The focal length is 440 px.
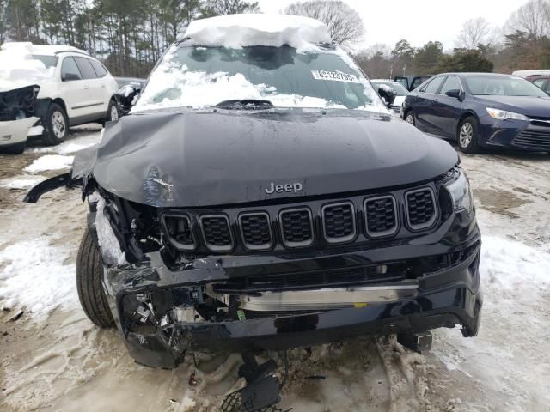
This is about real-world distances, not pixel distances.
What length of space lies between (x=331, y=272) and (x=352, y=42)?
5596 centimetres

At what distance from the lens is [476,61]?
32312 millimetres

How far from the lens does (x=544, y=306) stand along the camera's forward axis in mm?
2914

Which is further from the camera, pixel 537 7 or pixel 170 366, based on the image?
pixel 537 7

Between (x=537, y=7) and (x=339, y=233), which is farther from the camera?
(x=537, y=7)

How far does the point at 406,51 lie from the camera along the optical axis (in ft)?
189

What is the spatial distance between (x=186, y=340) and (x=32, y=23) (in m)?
42.9

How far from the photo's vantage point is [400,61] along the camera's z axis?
56.5 metres

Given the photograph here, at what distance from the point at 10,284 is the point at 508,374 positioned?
317cm

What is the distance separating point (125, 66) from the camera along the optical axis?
3862 centimetres

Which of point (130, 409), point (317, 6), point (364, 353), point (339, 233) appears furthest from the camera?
point (317, 6)

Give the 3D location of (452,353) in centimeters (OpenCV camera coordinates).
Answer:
(97, 81, 244)

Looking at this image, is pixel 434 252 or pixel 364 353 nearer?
pixel 434 252

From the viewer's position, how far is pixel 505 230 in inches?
167

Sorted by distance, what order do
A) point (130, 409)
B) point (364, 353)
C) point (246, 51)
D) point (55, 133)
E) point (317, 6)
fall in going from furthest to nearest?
point (317, 6), point (55, 133), point (246, 51), point (364, 353), point (130, 409)

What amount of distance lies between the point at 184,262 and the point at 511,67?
42.9 m

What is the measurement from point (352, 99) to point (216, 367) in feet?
6.21

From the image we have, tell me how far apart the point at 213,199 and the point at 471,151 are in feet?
23.8

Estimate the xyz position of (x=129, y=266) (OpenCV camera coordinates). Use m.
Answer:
(-0.56, 0.23, 1.72)

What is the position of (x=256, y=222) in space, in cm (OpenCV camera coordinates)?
(-7, 6, 166)

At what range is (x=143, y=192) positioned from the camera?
1.73m

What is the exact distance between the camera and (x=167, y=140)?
2010mm

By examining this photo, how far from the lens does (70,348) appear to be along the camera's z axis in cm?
246
